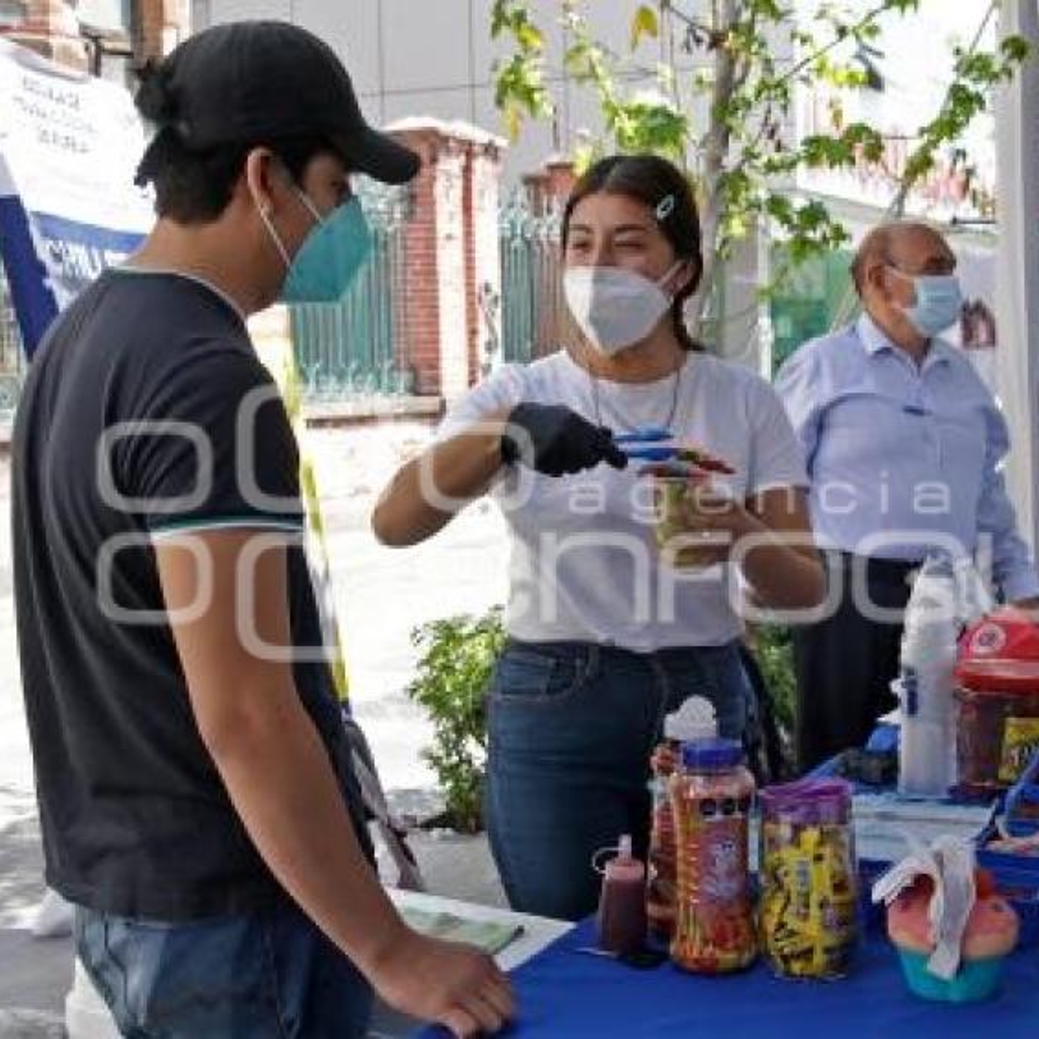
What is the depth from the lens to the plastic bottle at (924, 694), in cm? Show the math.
Edge pixels: (934, 560), (925, 797)
Actual size parallel to the image plane ≈ 32.1 cm
Size in pixels = √((934 - 925)² + (797 - 560)²) = 237 px
Focal length ≈ 1600 px
Distance from the camera = focal length · actual size / size in pixels = 1600 · 32.1 / 237 = 216.7 cm
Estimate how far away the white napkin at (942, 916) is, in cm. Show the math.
Edge pixels: (943, 835), (944, 980)
Actual size parallel to the image plane ≈ 13.9 cm
Size in pixels = √((944 - 943)² + (980 - 835)²) = 145 px
Distance from the camera = focal length · actual size / size in pixels = 1600 · 13.9 / 145 = 153.4 cm
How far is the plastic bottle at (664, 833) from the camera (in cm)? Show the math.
Edge pixels: (703, 697), (651, 929)
Actual size parallel to the image plane ≈ 25.1 cm
Size in pixels = √((703 - 651)² + (929 - 697)²) = 238 px
Distance from the camera = focal length · actual size / size in pixels = 1600 · 25.1 / 238 = 168.7 cm
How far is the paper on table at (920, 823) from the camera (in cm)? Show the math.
Edge pixels: (852, 814), (991, 814)
Actual size parallel to the image plane ≈ 17.4 cm
Size in pixels = 991 - 852 = 139 px
Distance from the camera = focal length · actual size / size in pixels = 1600 · 17.4 / 139 = 200.3 cm
